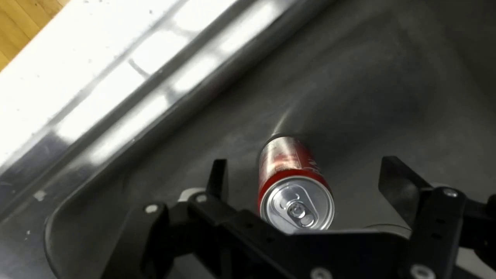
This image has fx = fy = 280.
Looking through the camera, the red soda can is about 21.0 centimeters away.
